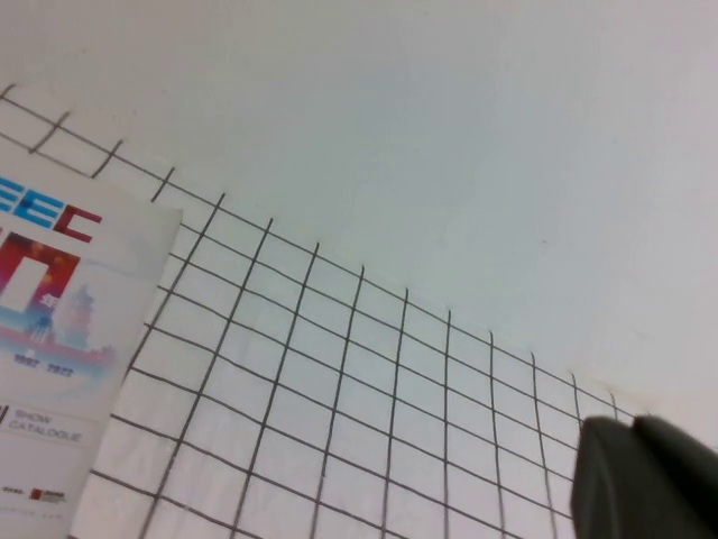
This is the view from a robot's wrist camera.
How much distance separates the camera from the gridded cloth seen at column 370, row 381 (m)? 0.543 meters.
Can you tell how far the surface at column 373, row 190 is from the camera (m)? 0.595 meters.
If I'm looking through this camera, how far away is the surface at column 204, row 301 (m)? 0.513 meters.
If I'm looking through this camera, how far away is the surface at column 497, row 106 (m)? 0.538 meters.
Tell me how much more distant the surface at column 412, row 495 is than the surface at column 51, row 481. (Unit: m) 0.129 meters.
